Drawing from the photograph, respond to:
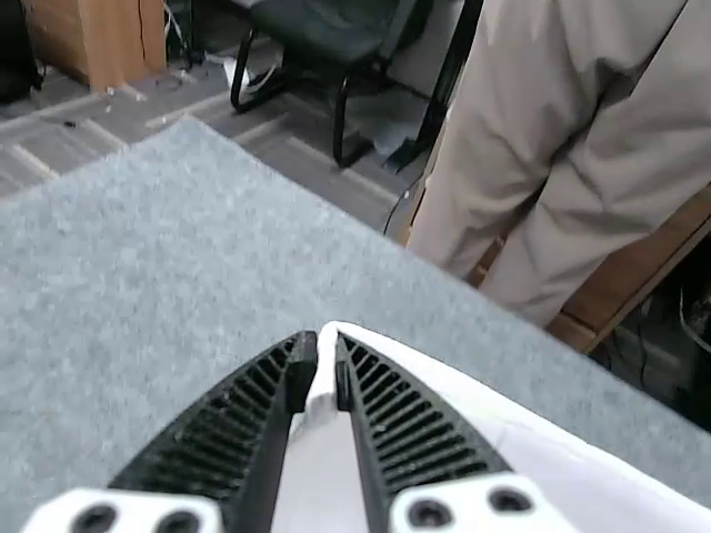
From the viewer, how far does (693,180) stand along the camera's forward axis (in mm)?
495

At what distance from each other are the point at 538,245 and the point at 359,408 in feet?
1.902

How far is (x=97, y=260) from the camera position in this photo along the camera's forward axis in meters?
0.374

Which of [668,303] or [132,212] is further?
[668,303]

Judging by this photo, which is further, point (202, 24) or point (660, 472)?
point (202, 24)

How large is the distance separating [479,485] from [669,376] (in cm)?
139.8

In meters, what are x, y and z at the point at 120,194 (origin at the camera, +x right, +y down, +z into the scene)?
(-0.186, -0.056, 0.426)

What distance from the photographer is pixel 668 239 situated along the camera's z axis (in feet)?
2.675

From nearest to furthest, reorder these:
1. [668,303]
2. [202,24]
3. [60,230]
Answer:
[60,230]
[668,303]
[202,24]

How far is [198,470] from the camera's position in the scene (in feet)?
0.276

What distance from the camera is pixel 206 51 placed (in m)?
2.010

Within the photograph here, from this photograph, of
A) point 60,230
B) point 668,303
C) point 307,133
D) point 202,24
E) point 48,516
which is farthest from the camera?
point 202,24

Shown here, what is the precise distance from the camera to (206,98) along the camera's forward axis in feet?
5.885

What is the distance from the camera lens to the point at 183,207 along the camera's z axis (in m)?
0.425

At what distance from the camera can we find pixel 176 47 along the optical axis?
6.294 feet

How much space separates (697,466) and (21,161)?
1654 millimetres

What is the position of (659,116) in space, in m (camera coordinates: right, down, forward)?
(0.288, -0.132, 0.460)

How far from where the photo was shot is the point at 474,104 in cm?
54.5

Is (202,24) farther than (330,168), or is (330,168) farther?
(202,24)

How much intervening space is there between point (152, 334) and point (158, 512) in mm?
284

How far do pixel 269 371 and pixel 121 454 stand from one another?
214 mm

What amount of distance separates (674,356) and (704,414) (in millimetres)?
193

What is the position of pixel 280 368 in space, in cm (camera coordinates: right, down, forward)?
(-1.4, 2.5, 11.7)
